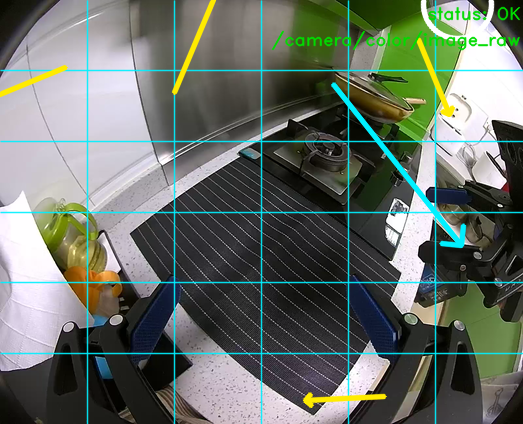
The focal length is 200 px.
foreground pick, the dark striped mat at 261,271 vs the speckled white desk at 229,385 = speckled white desk
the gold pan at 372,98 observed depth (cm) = 46.5
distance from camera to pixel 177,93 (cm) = 27.9
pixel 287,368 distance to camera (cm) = 22.4
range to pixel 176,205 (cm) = 36.6
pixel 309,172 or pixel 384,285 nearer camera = pixel 384,285
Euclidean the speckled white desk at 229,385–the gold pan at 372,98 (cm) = 76.0
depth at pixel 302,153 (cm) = 46.6
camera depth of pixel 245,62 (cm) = 33.1
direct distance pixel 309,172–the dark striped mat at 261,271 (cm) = 24.5
